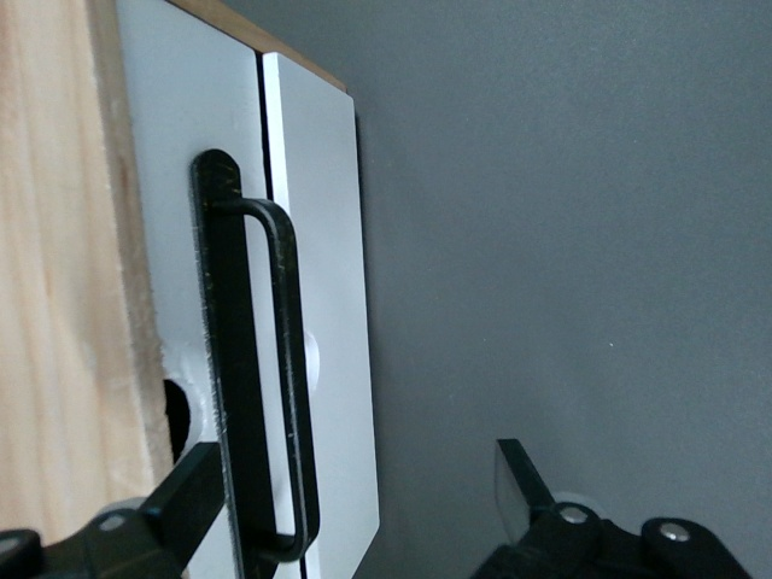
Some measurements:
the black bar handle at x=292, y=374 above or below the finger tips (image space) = Above
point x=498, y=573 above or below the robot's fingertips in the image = Below
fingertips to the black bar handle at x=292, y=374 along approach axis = 33 mm
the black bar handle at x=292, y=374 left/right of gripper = Left
